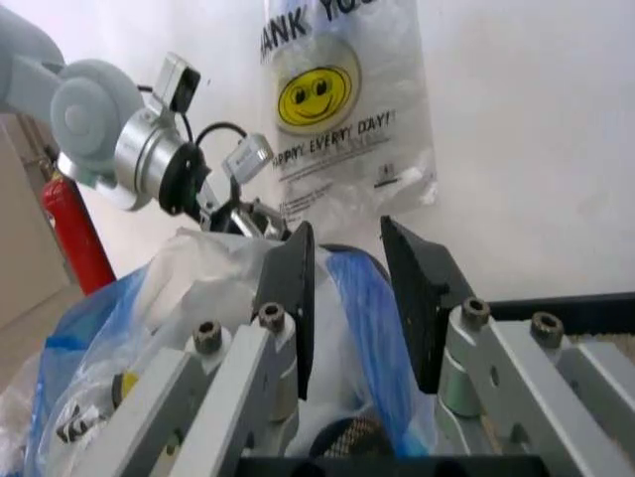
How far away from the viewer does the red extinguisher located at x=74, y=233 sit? Its depth is about 91.1 cm.
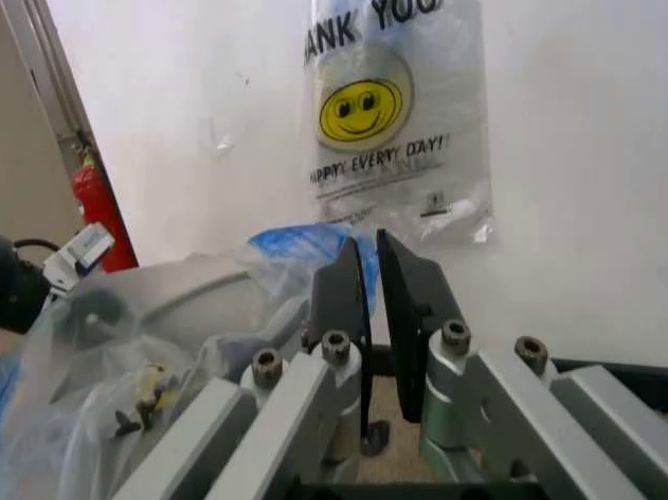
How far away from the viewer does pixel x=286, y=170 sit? Its depth is about 62.3 cm.
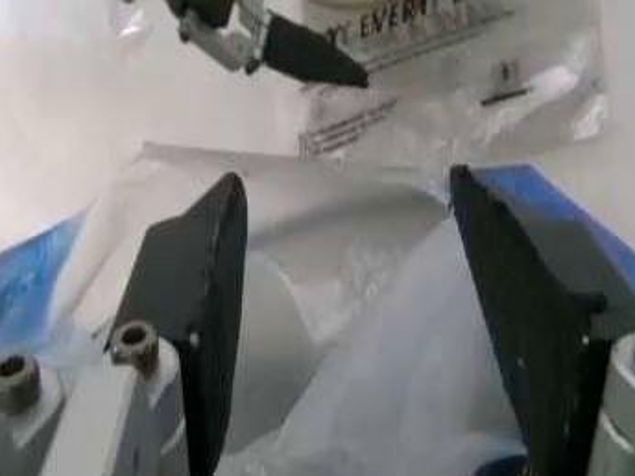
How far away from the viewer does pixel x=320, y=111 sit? Its depth is about 54.1 cm.
